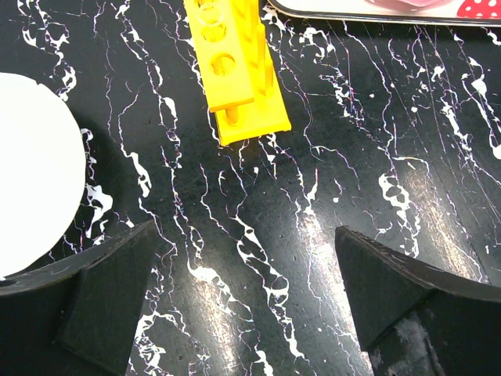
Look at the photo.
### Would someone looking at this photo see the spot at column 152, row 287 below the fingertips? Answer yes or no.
Yes.

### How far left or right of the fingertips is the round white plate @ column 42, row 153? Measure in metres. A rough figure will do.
Close to 0.22 m left.

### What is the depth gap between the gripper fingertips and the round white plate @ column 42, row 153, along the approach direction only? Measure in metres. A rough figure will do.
Close to 0.16 m.

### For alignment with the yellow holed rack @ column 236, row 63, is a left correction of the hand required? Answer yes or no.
yes

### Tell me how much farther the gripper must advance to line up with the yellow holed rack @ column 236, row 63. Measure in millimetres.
Roughly 162 mm.

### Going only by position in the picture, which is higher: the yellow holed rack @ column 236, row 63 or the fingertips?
The yellow holed rack @ column 236, row 63 is higher in the picture.

